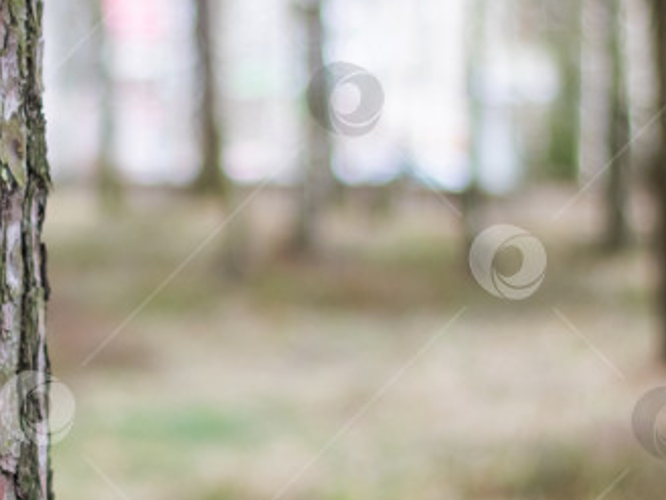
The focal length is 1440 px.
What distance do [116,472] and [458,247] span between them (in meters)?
10.6

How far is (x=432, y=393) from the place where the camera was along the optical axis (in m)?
11.9

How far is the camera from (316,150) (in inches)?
750

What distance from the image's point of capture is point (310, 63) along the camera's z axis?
18133mm

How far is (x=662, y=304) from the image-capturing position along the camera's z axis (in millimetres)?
12235

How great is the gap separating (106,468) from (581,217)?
42.6 feet

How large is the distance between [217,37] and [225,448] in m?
9.63

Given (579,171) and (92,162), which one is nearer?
(579,171)

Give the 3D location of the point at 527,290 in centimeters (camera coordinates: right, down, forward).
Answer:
(215, 46, 1656)

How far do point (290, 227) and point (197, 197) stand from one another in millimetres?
3991

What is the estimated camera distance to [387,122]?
32793 mm

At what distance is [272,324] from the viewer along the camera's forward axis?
51.5ft

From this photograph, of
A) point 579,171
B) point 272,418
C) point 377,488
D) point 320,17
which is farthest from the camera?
point 579,171

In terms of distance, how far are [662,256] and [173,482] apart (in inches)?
189

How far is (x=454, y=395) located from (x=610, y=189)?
671 centimetres

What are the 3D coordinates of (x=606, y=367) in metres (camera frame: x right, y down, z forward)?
(2.21, 0.96, 12.17)

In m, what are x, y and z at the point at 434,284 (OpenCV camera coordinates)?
(1.19, 0.41, 17.53)

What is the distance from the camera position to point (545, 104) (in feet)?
106

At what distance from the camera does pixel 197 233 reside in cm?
1982

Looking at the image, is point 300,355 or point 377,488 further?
point 300,355

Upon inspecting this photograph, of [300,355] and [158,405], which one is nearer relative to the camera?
[158,405]

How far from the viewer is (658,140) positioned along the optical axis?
12083mm

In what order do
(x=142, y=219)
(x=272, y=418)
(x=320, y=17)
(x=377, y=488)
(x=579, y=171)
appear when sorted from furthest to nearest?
(x=579, y=171)
(x=142, y=219)
(x=320, y=17)
(x=272, y=418)
(x=377, y=488)
